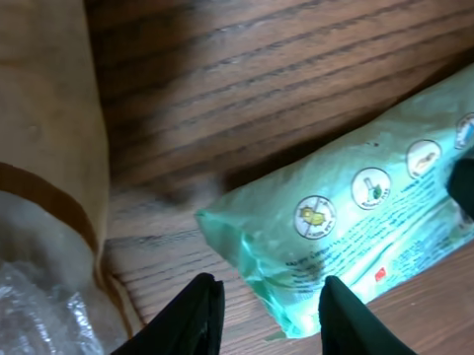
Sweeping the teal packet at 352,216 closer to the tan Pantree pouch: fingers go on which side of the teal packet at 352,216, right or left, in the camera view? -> right
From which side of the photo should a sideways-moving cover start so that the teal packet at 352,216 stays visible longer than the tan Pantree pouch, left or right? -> left
